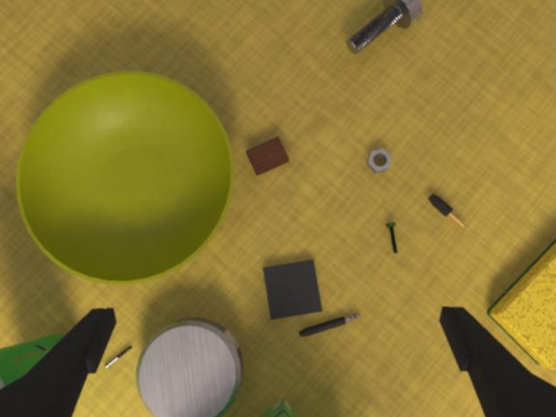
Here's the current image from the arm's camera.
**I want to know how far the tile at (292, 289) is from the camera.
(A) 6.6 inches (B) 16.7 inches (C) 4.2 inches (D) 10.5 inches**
B

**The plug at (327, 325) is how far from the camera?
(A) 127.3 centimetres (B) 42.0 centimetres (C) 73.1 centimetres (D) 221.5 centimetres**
B

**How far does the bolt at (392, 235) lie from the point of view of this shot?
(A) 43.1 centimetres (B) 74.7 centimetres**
A

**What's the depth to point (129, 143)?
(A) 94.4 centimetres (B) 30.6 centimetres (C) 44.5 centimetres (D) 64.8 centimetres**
C

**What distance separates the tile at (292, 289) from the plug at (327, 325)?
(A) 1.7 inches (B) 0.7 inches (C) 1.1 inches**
A

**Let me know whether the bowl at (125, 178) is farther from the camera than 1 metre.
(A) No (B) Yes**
A

